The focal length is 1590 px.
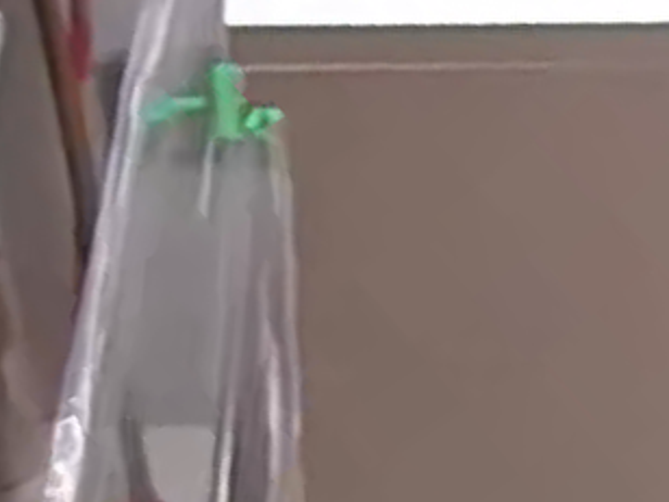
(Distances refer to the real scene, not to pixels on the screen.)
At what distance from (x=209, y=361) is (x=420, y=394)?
0.089 m

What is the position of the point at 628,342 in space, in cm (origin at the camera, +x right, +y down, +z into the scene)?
(11.6, 3.6, 62.4)

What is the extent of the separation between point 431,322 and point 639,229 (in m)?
0.087

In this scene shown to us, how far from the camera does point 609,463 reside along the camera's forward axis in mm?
657

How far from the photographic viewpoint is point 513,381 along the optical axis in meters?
0.634

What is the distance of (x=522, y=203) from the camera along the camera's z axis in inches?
22.61

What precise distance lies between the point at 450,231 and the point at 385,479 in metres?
0.131

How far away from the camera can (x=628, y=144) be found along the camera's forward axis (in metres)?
0.557

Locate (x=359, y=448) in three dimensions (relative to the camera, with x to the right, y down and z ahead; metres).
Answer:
(0.010, 0.080, 0.649)

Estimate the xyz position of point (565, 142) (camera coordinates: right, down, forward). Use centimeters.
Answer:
(8.1, -3.8, 55.4)

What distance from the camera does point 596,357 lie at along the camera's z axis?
629mm

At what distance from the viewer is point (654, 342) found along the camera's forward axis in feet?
2.046

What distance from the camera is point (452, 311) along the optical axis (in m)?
0.609

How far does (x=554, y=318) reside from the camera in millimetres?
616

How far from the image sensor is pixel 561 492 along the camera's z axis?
0.666 metres

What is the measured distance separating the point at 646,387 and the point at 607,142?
0.128 metres
